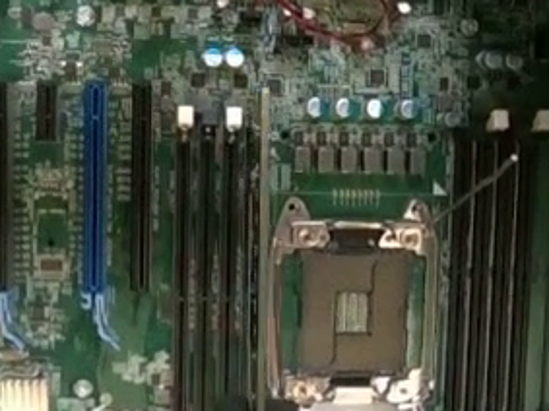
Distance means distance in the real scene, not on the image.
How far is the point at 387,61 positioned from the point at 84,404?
205 mm

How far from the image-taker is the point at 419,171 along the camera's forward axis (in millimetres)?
350

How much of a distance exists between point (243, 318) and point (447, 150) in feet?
0.39

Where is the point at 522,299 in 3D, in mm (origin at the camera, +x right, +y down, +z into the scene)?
(114, 44, 366)

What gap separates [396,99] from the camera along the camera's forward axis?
0.35 metres

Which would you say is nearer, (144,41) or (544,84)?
(144,41)

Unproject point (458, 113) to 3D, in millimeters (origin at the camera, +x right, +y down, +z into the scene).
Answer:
(82, -42, 354)

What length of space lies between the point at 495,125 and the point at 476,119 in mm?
16

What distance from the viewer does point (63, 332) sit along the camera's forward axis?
1.092ft

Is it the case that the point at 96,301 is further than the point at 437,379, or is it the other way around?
the point at 437,379

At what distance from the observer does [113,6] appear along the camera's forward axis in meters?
0.33

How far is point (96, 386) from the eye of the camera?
33.7 cm

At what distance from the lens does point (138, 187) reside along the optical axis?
1.089ft

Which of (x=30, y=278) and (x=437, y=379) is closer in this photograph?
(x=30, y=278)

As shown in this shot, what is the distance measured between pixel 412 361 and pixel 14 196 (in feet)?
0.64

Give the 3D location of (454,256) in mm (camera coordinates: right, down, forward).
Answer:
(82, 24, 360)

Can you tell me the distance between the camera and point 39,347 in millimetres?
332

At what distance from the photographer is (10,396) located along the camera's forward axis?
13.04 inches

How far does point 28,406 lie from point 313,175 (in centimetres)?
16.5

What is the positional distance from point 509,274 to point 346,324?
7.9 centimetres

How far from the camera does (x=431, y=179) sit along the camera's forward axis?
1.168ft
